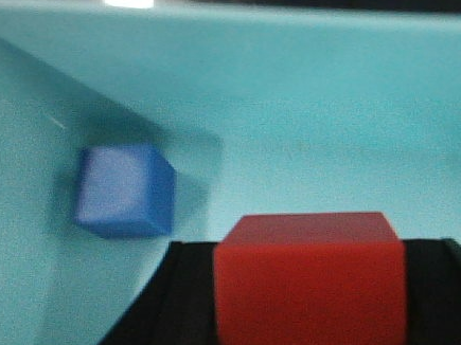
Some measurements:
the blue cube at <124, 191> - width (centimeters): 4.2
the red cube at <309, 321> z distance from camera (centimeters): 8.7
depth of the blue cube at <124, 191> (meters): 0.227
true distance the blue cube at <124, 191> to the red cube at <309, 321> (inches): 6.4
